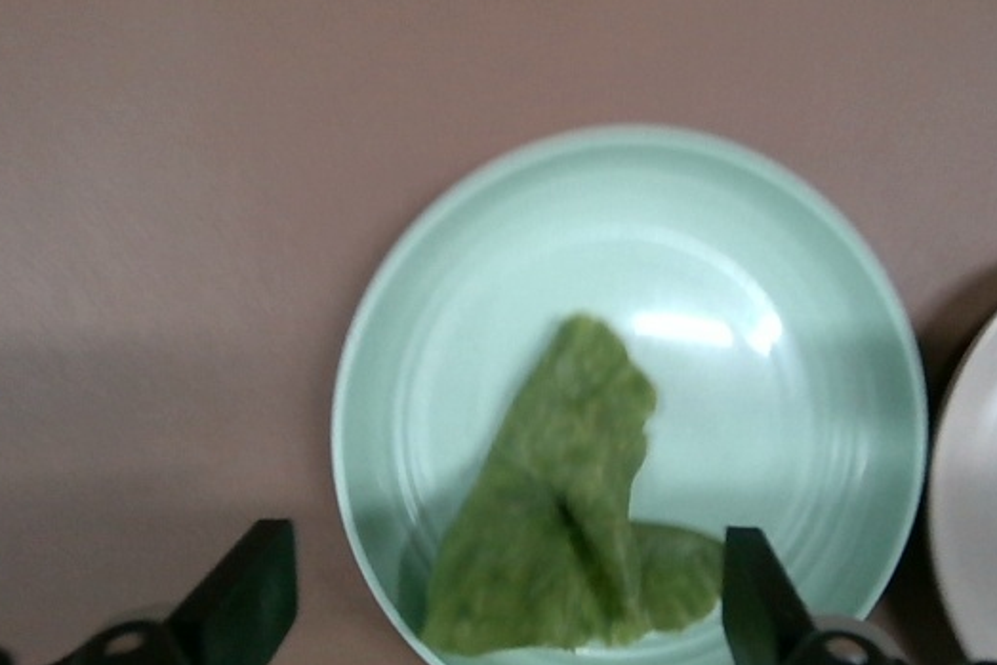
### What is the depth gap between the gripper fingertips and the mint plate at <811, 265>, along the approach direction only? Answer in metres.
around 0.100 m

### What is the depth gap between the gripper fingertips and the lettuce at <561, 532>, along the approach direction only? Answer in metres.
around 0.070 m

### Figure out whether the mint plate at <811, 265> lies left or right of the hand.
right

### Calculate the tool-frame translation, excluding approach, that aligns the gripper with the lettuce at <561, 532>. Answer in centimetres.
1.2 cm right, 2.4 cm down

